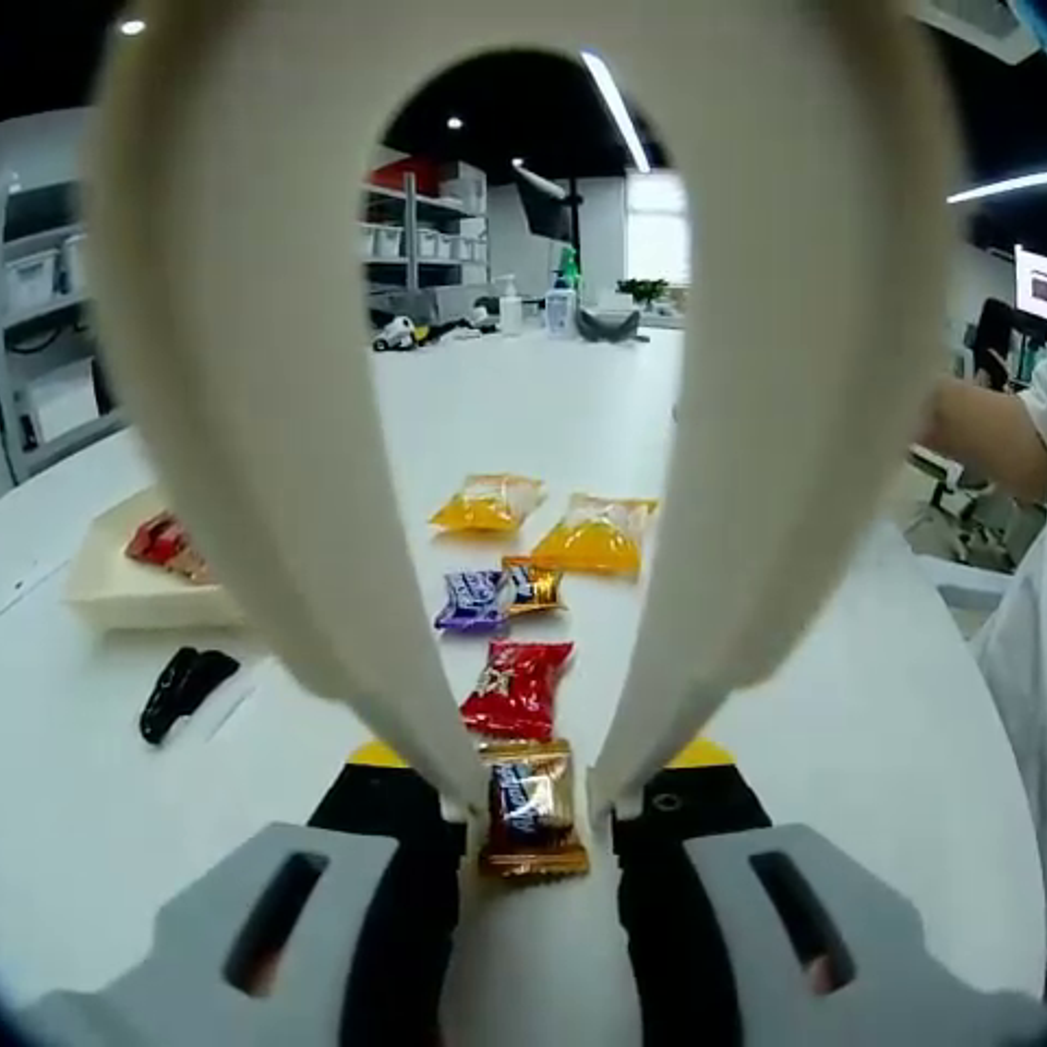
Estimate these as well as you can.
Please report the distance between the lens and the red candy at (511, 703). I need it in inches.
It's 5.2 inches away.
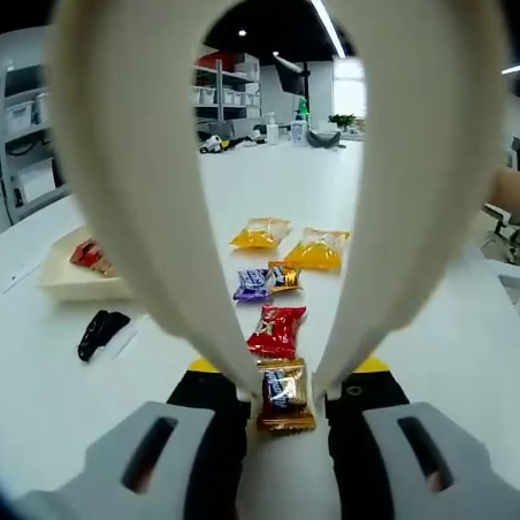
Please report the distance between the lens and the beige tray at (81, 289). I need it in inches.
It's 5.6 inches away.
